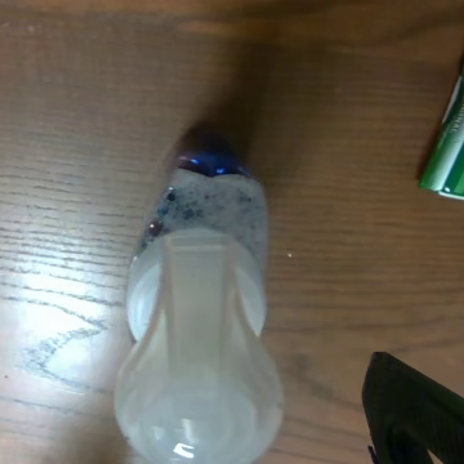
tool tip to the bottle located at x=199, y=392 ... 15 mm
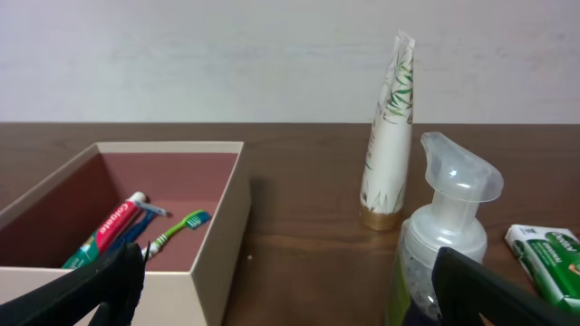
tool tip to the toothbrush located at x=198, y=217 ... 287 mm
